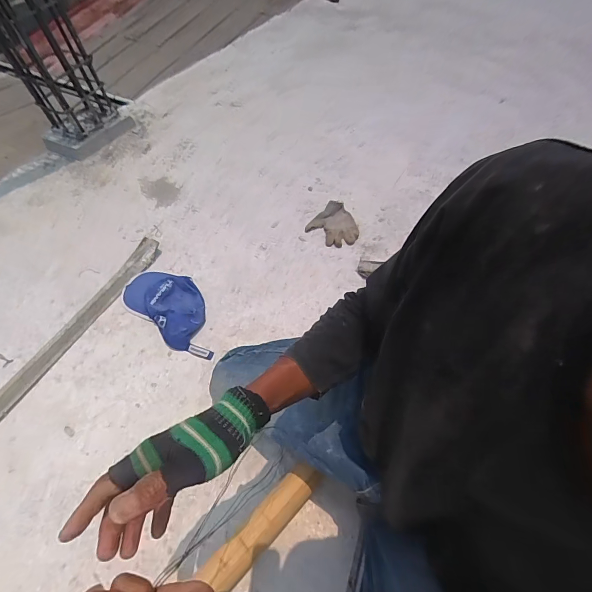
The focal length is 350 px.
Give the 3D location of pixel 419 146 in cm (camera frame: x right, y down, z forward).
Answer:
(47.5, -57.4, 135.1)

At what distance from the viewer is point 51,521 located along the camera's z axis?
67.0 cm

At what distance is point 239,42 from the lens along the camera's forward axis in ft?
6.843

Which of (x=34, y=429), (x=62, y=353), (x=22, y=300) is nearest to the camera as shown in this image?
(x=34, y=429)

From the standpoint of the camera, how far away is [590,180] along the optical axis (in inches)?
8.27

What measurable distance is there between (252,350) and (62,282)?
0.660m

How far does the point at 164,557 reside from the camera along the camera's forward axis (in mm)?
651

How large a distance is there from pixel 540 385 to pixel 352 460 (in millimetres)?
369

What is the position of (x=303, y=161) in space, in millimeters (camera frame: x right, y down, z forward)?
(29, -495, 1296)

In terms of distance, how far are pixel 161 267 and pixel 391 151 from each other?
0.958 m

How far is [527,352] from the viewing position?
8.51 inches

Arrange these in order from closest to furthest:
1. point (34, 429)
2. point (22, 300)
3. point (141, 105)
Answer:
point (34, 429) < point (22, 300) < point (141, 105)

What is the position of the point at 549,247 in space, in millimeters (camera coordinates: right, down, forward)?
(156, -30, 217)

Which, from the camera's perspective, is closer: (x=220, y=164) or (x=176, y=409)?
(x=176, y=409)

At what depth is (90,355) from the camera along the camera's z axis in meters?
0.872

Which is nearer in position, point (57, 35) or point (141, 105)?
point (57, 35)

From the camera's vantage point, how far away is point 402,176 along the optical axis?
4.056ft

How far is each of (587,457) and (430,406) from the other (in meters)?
0.124

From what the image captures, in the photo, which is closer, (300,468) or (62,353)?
(300,468)

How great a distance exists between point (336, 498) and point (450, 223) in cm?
61.0

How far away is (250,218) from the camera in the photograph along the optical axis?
1.126 m

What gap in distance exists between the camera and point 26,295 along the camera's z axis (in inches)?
38.63

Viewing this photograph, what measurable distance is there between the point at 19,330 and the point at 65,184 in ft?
1.962
